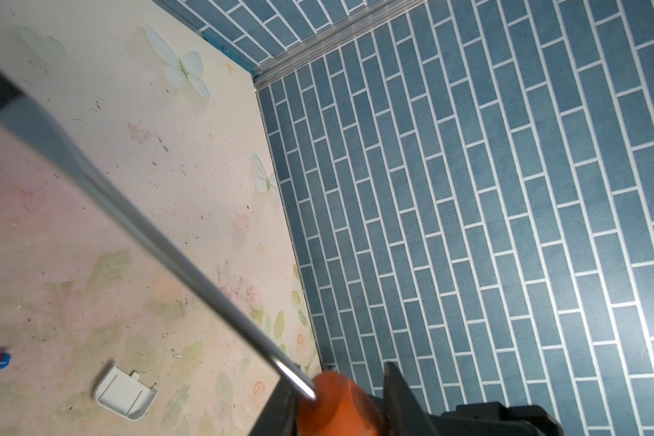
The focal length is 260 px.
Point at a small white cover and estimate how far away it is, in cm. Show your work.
Pixel: (123, 395)
Edge pixels: (101, 379), (150, 405)
Size in the image = sqrt((150 - 101)**2 + (405 - 379)**2) = 55 px
Actual size ~ 5.5 cm
Distance = focal length * actual size / size in the image = 260 * 5.5 / 55 = 26.0 cm
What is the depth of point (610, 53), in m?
0.460
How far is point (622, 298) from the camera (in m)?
0.473
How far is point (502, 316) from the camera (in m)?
0.543
